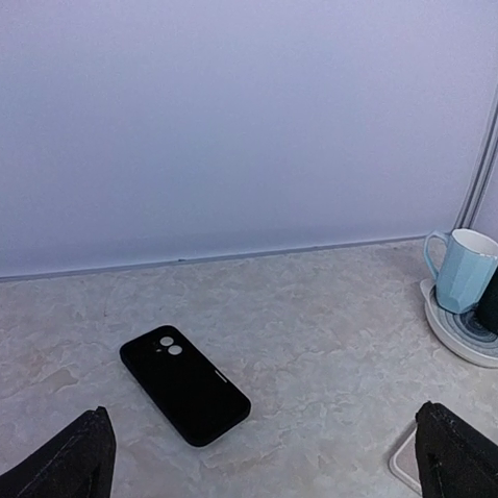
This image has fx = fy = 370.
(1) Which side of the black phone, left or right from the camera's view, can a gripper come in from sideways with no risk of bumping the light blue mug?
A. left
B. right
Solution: A.
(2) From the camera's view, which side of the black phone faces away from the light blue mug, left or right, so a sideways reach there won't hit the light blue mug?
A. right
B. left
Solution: B.
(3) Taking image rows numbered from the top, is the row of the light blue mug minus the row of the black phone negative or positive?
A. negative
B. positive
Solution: A.
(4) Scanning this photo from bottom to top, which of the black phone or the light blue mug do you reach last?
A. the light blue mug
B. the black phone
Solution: A.
